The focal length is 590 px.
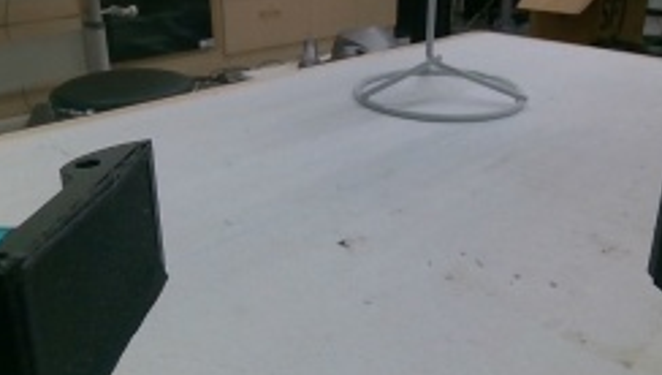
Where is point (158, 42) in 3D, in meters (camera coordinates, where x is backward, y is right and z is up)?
(-2.780, -0.822, 0.696)

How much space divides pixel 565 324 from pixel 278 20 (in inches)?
121.31

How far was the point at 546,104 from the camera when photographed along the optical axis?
446 mm

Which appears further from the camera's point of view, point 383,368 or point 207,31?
point 207,31

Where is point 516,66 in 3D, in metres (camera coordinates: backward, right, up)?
(-0.562, 0.182, 0.118)

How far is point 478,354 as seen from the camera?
0.20 metres

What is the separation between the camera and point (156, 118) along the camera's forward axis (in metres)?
0.42

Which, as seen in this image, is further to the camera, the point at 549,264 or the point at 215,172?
the point at 215,172

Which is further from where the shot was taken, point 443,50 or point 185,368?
point 443,50

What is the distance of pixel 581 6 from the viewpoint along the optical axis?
2107 millimetres

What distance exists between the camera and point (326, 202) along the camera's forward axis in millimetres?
296

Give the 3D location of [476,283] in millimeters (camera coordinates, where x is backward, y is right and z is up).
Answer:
(-232, 57, -37)

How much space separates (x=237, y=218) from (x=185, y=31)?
277.0 cm

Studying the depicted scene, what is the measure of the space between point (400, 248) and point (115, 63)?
2.69m

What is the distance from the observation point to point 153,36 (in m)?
2.76

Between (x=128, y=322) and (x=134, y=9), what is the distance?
2850mm

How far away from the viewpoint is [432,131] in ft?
1.28

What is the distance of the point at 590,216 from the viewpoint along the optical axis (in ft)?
0.92

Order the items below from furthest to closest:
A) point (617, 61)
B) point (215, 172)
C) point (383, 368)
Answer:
point (617, 61) → point (215, 172) → point (383, 368)

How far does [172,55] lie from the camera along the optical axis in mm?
2838

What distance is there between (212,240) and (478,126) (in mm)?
217

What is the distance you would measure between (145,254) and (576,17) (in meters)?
2.38

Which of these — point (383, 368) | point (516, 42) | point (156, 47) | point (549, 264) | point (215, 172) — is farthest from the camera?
point (156, 47)
